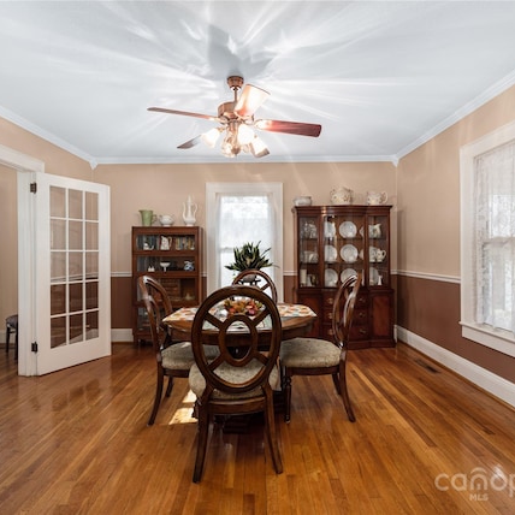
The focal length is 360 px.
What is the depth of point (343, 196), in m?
4.71
